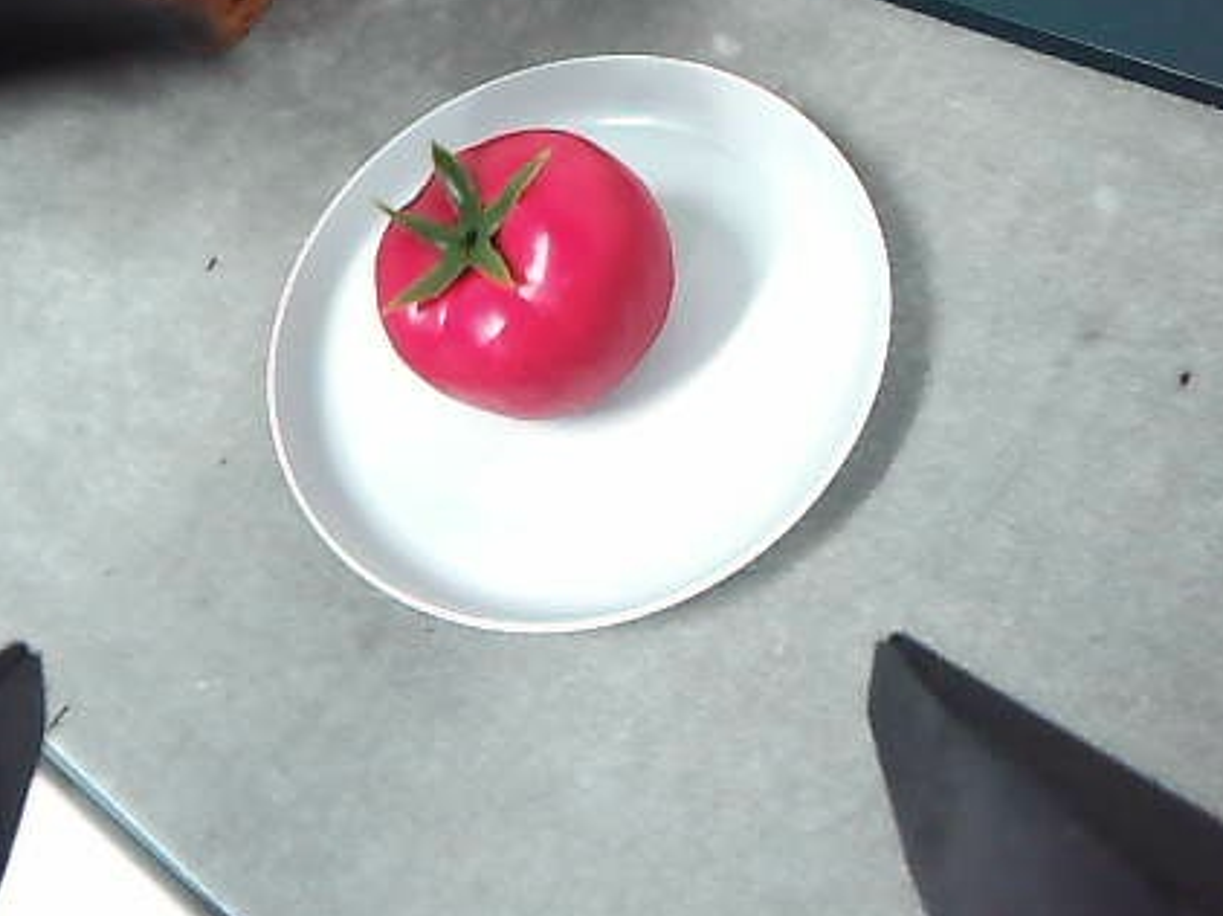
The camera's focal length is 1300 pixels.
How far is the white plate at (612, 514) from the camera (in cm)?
37.5
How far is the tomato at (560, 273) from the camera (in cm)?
35.3
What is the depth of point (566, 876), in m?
0.33
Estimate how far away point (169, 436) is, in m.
0.43
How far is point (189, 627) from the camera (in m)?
0.40
